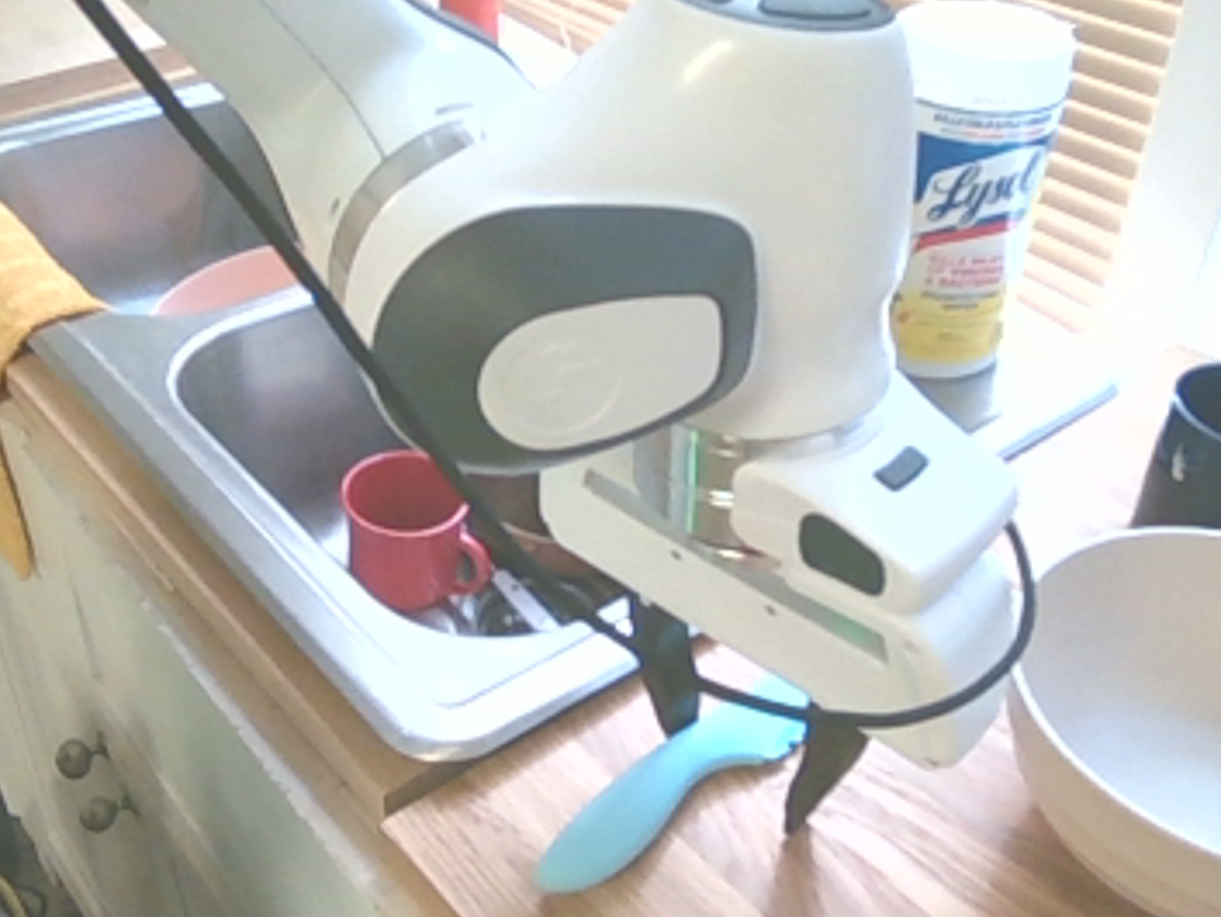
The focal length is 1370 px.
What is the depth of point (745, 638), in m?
0.512
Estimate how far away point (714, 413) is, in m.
0.427
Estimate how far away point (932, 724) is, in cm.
45.2
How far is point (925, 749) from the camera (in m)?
0.464
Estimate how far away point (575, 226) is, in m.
0.354
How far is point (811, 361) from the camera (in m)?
0.414
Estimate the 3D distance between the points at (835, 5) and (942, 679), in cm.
21.0
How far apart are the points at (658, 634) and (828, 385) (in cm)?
18.0
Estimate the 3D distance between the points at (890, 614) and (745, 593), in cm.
7.5
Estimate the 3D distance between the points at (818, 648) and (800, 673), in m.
0.018
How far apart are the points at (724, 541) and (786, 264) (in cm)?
12.0
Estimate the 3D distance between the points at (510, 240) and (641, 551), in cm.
21.3
